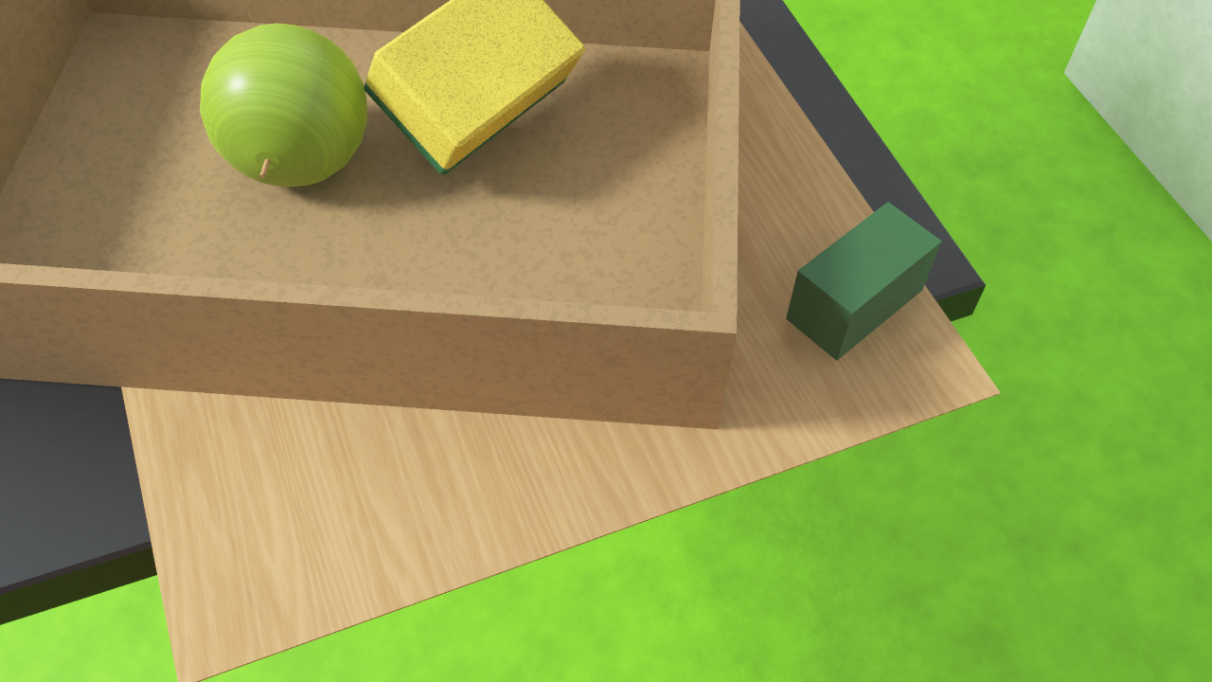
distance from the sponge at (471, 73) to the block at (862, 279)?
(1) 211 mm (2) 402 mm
1
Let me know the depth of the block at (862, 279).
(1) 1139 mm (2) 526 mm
2
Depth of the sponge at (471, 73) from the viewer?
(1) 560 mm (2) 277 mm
1
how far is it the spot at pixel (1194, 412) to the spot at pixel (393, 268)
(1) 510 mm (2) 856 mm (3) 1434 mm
3
